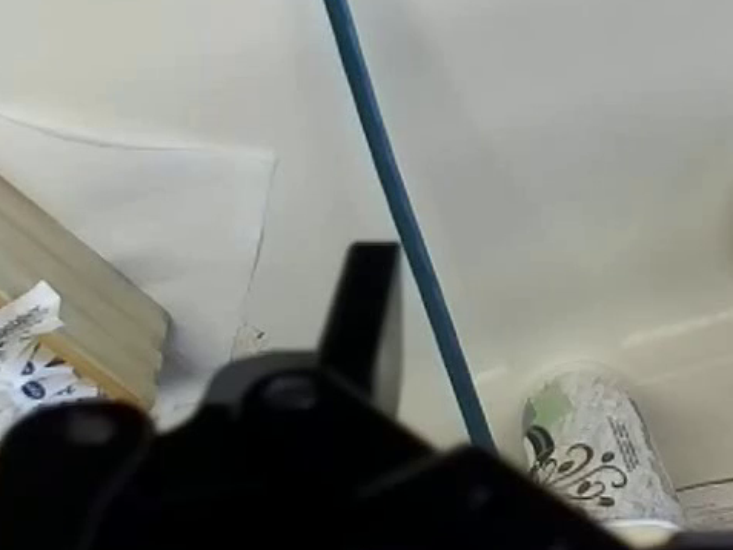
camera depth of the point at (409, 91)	48.4 cm
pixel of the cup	(597, 440)
